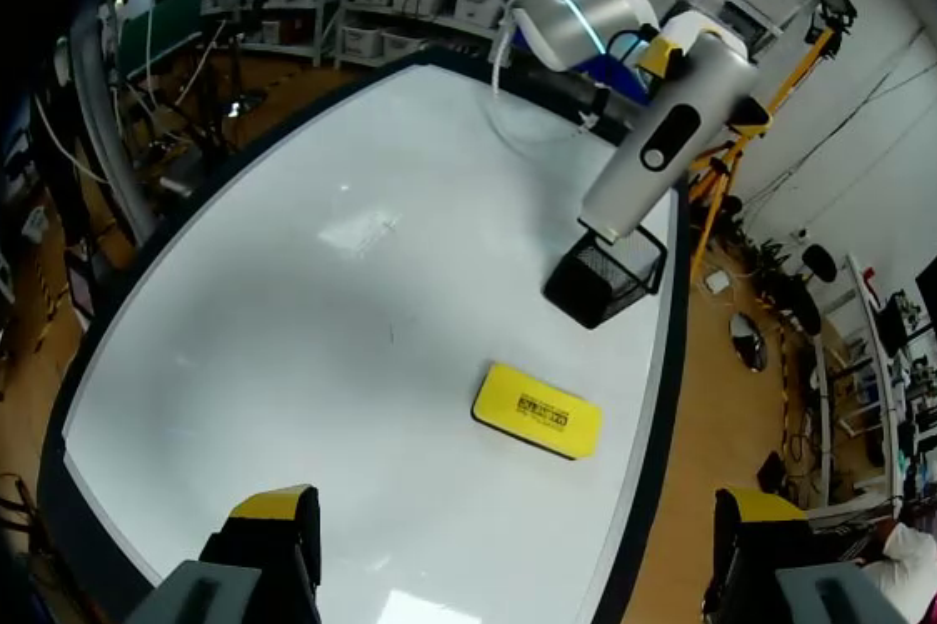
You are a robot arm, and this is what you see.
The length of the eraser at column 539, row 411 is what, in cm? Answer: 11.1cm
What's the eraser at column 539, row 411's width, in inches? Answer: 2.0in
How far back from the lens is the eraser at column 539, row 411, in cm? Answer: 29.1cm
